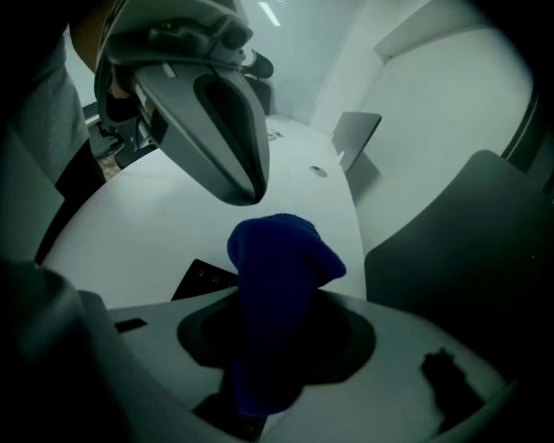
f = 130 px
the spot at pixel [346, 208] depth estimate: 0.32 m
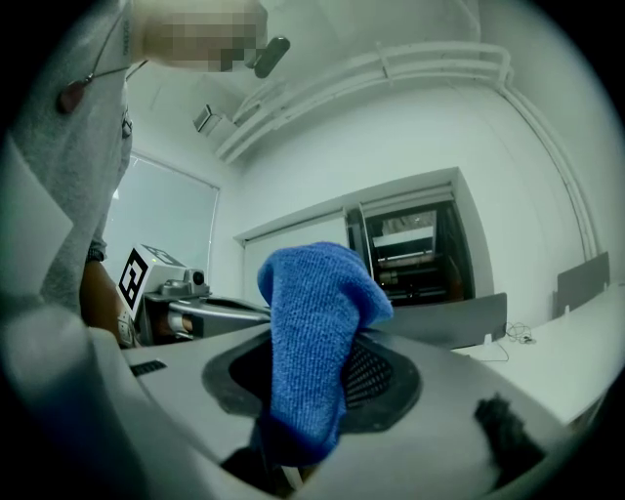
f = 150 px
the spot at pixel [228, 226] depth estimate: 1.55 m
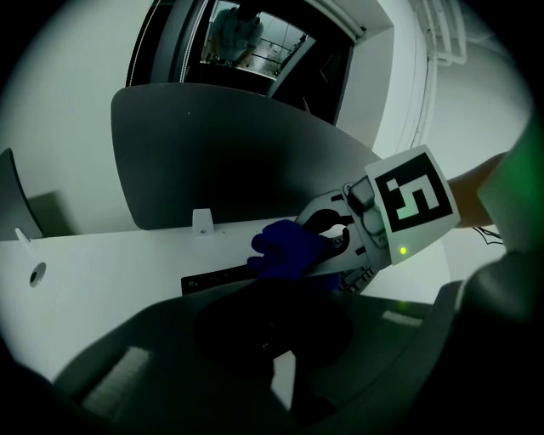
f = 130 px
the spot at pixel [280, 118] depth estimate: 0.18 m
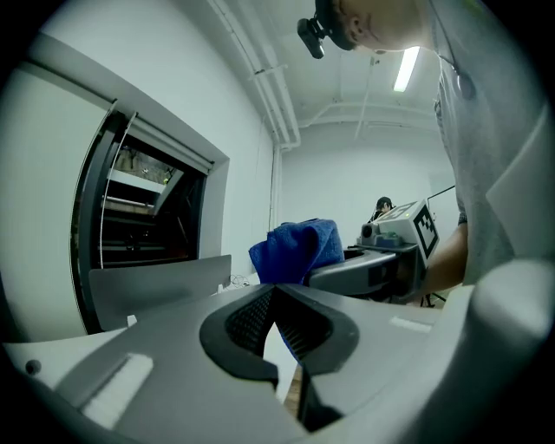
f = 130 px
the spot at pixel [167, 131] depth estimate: 0.59 m
